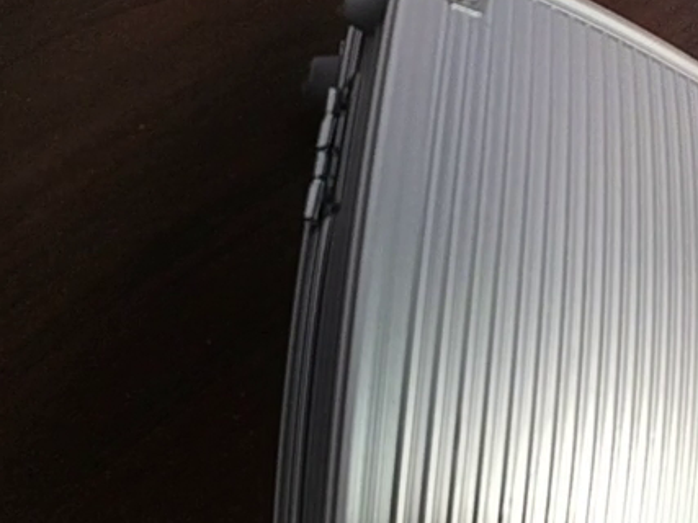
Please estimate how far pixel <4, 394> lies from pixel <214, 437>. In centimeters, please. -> 5.6 cm.
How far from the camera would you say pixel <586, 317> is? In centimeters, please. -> 9.2 cm.
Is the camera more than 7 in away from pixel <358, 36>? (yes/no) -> No.
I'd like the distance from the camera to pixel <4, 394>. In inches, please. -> 4.7 in.
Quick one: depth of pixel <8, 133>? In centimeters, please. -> 13.1 cm.
